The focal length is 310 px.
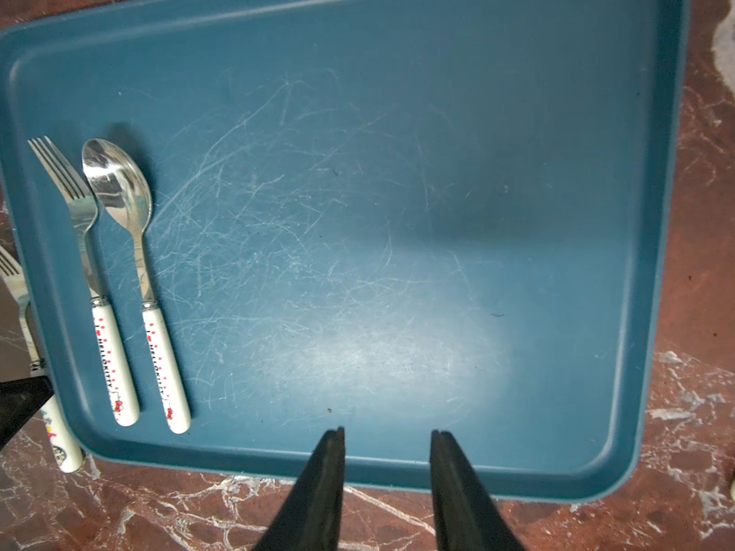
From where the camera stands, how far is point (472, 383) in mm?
180

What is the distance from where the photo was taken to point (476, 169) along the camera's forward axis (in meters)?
0.16

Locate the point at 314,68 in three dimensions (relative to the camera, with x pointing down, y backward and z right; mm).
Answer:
(-103, -164, -27)

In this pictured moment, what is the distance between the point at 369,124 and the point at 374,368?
0.428ft

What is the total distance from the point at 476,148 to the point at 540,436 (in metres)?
0.16

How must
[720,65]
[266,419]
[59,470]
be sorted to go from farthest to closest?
[59,470] → [266,419] → [720,65]

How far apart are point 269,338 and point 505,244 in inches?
5.92

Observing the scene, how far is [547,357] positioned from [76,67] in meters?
0.32

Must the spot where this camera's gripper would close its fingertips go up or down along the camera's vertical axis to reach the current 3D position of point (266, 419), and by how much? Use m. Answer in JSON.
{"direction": "down", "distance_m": 0.041}

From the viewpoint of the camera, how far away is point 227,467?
8.77 inches

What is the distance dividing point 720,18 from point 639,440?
194 millimetres

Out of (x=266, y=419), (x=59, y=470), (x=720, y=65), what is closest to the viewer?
(x=720, y=65)

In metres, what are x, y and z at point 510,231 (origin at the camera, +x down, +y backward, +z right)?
(-0.022, -0.159, 0.076)

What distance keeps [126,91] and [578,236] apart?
0.875 feet

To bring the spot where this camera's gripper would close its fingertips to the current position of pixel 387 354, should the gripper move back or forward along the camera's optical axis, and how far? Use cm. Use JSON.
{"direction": "forward", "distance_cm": 9.1}

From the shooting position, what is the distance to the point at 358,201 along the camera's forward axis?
17.2 centimetres

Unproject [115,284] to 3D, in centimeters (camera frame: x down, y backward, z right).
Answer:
(0.6, -21.7, -16.8)

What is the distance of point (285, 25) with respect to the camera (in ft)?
0.54

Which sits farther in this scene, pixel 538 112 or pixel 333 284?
pixel 333 284

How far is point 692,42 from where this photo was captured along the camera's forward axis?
0.13 metres

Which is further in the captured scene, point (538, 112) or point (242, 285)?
point (242, 285)

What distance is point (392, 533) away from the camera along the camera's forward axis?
220 mm

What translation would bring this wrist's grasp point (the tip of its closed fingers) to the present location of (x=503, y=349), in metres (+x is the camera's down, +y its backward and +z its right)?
(-0.010, -0.076, 0.071)

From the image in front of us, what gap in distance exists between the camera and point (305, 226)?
18.1cm

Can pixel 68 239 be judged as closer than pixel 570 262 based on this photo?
No

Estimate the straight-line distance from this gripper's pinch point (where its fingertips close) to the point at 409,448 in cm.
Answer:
11.7

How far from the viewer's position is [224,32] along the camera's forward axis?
17.1 cm
